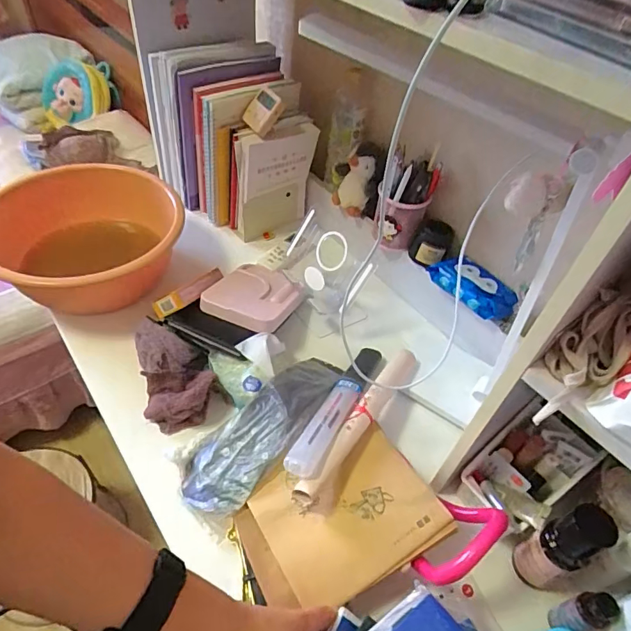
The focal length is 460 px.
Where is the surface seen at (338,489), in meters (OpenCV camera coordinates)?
(0.027, 0.204, 0.538)

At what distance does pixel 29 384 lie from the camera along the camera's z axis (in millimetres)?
1186

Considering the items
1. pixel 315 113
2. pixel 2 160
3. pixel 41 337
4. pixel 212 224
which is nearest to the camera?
pixel 315 113

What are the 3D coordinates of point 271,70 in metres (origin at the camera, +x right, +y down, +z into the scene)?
(-0.081, -0.446, 0.837)

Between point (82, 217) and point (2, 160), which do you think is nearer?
point (82, 217)

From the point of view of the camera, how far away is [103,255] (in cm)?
85.3

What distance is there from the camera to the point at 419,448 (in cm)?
66.8

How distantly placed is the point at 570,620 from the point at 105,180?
93.4 cm

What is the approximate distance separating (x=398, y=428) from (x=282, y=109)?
572mm

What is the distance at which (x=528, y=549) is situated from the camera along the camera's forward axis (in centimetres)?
51.8

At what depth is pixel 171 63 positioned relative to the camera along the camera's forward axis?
2.448 feet

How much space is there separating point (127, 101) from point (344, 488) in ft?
5.507

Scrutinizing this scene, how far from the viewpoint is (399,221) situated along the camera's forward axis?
2.465ft

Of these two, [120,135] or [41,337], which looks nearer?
[41,337]

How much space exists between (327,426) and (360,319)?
11.01 inches

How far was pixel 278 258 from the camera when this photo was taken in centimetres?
85.9

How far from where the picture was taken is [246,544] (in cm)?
52.4

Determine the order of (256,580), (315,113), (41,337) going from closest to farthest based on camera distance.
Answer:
(256,580), (315,113), (41,337)

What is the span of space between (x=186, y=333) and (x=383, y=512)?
366 mm

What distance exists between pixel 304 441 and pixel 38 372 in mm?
944

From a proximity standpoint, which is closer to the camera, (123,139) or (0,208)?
(0,208)

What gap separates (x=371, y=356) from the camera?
29.18 inches

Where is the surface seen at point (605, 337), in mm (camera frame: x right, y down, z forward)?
(246, 19, 390)
